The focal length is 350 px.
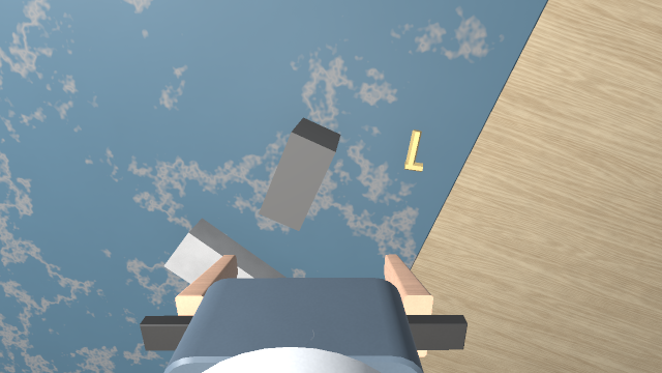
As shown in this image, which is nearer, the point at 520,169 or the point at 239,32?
the point at 239,32

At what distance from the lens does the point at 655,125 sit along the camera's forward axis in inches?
35.64

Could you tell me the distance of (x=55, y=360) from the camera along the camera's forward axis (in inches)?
21.71

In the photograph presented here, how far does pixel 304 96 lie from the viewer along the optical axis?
358 millimetres

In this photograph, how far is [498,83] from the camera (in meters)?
0.336

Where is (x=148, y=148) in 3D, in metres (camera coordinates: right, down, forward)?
(-0.207, -0.043, 0.397)

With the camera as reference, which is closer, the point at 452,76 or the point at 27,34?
the point at 452,76

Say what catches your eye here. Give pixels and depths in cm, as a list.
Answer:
- block [299,173]: 32.3 cm
- hex key [413,152]: 36.1 cm

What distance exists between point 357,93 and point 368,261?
20.0 cm

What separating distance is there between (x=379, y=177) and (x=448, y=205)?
727 mm

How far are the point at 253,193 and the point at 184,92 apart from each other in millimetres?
130

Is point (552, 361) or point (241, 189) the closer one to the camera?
point (241, 189)

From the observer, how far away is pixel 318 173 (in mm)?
321

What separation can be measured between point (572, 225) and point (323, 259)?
0.936 metres

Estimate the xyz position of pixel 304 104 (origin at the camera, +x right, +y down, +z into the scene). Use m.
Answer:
(-0.027, -0.085, 0.361)

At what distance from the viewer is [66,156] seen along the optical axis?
41.1 centimetres

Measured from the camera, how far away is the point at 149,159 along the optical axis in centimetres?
40.2

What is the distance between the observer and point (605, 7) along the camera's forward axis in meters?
0.818
